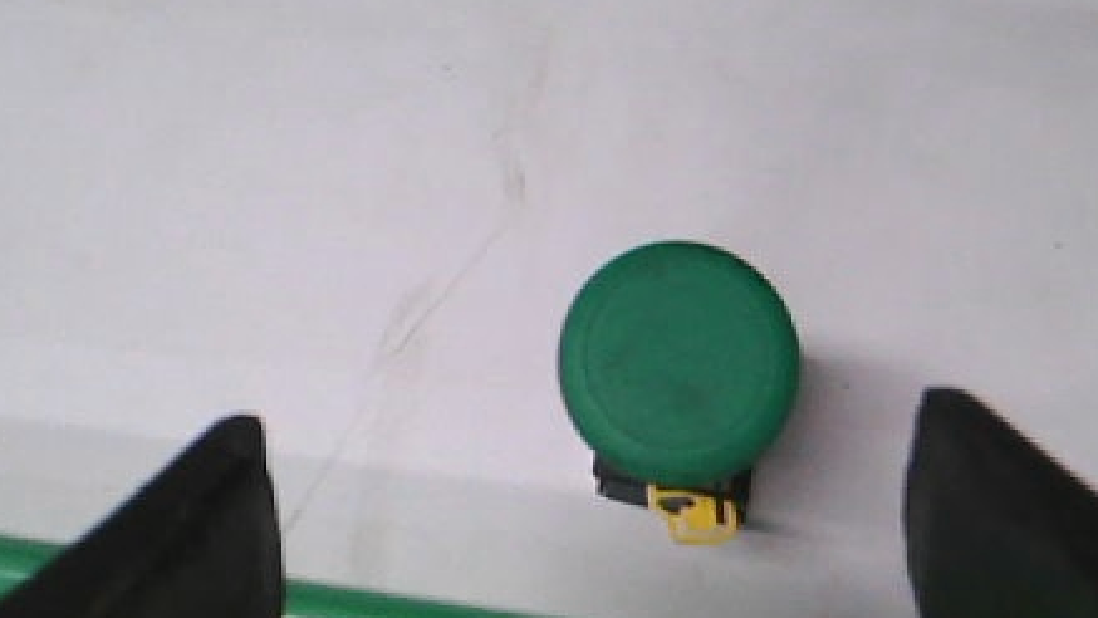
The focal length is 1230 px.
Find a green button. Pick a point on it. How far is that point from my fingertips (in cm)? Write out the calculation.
Where the fingertips would meet: pixel (604, 496), depth ≈ 11.7 cm
Green button: pixel (679, 350), depth ≈ 18.5 cm
Forward = object depth − fingertip depth = 18.5 − 11.7 = 6.8 cm
Right of the fingertips ≈ 1.2 cm
Down from the fingertips ≈ -0.3 cm
Total distance = √(forward² + right² + down²) = √(6.8² + 1.2² + (-0.3)²) = 6.9 cm
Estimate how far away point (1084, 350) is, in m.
0.254
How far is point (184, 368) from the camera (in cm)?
26.7
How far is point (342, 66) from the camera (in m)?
0.293
